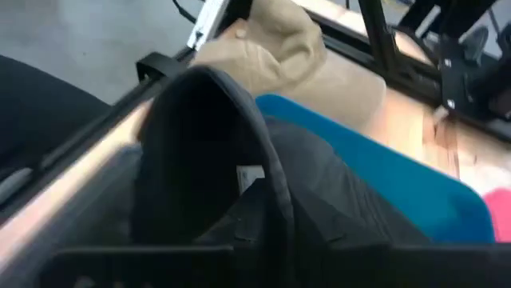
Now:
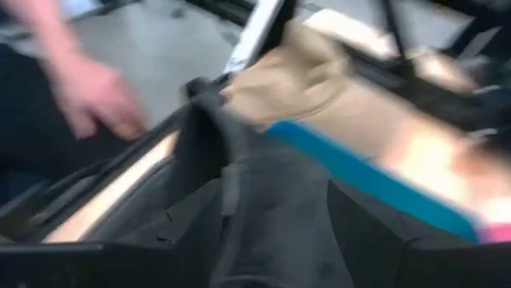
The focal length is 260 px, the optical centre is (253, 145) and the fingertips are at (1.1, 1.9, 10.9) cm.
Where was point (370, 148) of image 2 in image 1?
[357, 122]
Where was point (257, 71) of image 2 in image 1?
[226, 43]
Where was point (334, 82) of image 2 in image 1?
[313, 52]
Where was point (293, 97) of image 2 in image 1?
[273, 69]
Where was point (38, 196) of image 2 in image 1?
out of view
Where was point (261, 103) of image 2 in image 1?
[238, 76]
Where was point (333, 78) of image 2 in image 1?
[312, 48]
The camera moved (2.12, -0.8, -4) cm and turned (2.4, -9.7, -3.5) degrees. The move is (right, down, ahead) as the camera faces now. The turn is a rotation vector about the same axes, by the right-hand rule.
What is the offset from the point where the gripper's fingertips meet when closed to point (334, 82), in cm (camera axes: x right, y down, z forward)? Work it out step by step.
Same point in image 1: (313, 52)
Lens distortion: small
Corrected for the turn = (313, 52) rotated by (-2.4, 9.7, 3.5) degrees = (366, 65)
Disparity in x = 366 - 334 = 32 px
Pixels from centre = 366 - 253 = 113 px
Depth = (focal length * move right - pixels from centre * move ahead) / disparity = (260 * 2.12 - 113 * (-4)) / 32 = (551.2 - (-452)) / 32 = 1003.2 / 32 = 31.4 cm
Right of the camera = (x - centre x) * depth / focal length = (334 - 253) * 31.4 / 260 = 9.8 cm
Down from the camera = (y - centre y) * depth / focal length = (82 - 145) * 31.4 / 260 = -7.6 cm
Offset = (right, down, depth) - fingertips = (9.8, -7.6, 31.4) - (1.1, 1.9, 10.9) = (8.7, -9.5, 20.5) cm
Is that point where the fingertips would close? no
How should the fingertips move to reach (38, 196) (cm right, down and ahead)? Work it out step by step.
Same point in image 1: out of view, so can't triangulate
Depth by eye: about 21.2 cm
Right of the camera: about -17.8 cm
Down from the camera: about 4.2 cm
Offset = (right, down, depth) - fingertips = (-17.8, 4.2, 21.2) - (1.1, 1.9, 10.9) = (-18.9, 2.3, 10.3) cm
Is that point where the fingertips would close? no
